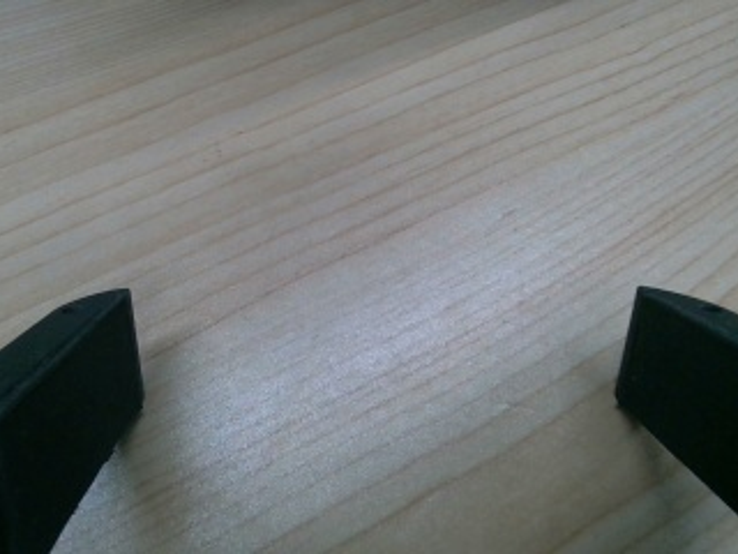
**Which of the spot at pixel column 646, row 75 and the spot at pixel column 709, row 370 is the camera farther from?**
the spot at pixel column 646, row 75

**depth of the spot at pixel column 437, row 495
I need it in centimetres.**
approx. 9.9 centimetres

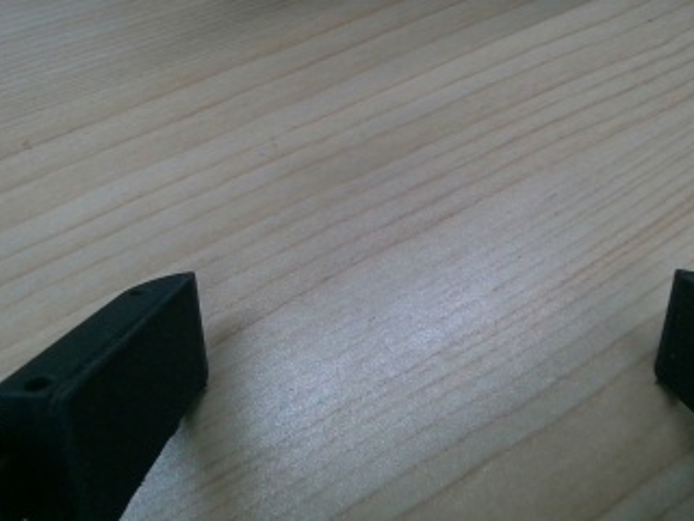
**Which of the spot at pixel column 215, row 27 and the spot at pixel column 259, row 383 is the camera farther from?**
the spot at pixel column 215, row 27

**depth of the spot at pixel column 658, row 27
I need it in centimetres.**
approx. 15.2 centimetres

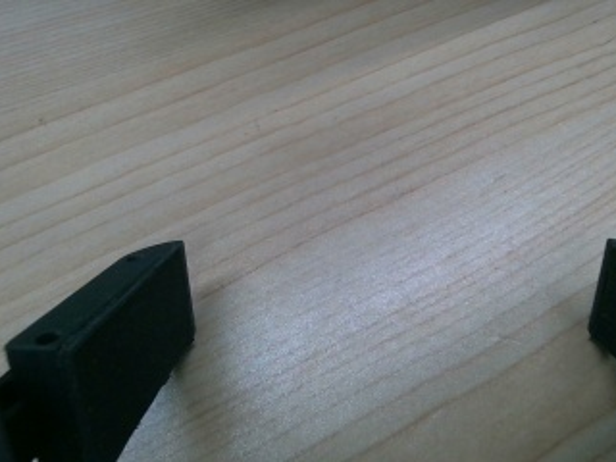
**Which of the spot at pixel column 278, row 199 and the spot at pixel column 472, row 47 is the camera farther from?**
the spot at pixel column 472, row 47

**depth of the spot at pixel column 285, row 276
I need it in centimetres.**
approx. 11.2 centimetres

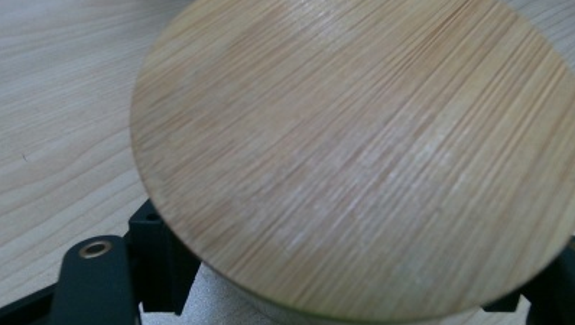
**Which of the spot at pixel column 41, row 181 and the spot at pixel column 127, row 31 is the camera farther from?**
the spot at pixel column 127, row 31

**depth of the spot at pixel column 10, row 137
I need it in centimetres.**
approx. 12.4 centimetres

